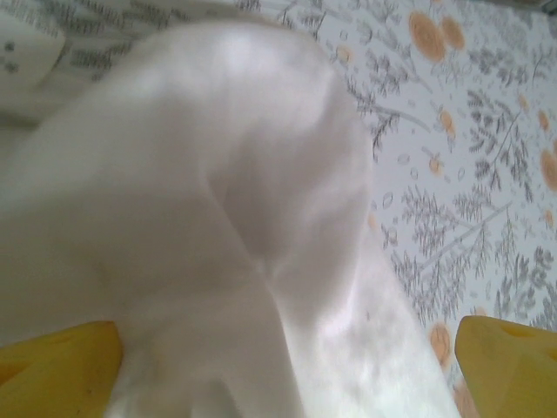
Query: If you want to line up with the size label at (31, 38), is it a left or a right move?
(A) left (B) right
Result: A
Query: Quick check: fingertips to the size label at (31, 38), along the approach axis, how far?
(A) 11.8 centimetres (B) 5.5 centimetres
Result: B
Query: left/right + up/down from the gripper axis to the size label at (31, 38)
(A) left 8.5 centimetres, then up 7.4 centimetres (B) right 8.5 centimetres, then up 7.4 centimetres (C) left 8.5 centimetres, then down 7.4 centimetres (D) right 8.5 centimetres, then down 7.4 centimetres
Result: A
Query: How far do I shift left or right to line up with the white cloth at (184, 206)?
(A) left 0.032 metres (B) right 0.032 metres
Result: A
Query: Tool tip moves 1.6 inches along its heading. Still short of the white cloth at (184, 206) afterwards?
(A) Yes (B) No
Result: B
